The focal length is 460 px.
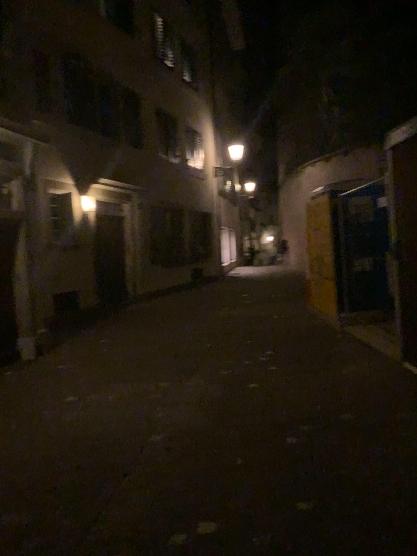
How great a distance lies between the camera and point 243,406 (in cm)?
423

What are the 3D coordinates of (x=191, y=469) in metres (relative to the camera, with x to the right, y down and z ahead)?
(-0.11, 1.34, 3.16)

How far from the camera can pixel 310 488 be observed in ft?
9.21

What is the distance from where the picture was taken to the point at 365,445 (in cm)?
330

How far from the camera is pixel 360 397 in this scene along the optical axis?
4223 mm

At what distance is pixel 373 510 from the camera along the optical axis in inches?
100

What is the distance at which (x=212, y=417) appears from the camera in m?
4.03

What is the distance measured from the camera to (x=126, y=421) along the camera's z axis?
13.3 ft

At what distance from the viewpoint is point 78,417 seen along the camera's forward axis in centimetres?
416

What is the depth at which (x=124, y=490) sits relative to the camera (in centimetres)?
295

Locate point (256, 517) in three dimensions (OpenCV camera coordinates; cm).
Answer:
(27, 136, 257)

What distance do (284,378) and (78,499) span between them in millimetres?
2671

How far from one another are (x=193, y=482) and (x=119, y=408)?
1547 millimetres

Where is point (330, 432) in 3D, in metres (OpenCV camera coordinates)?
(0.94, 1.23, 3.55)
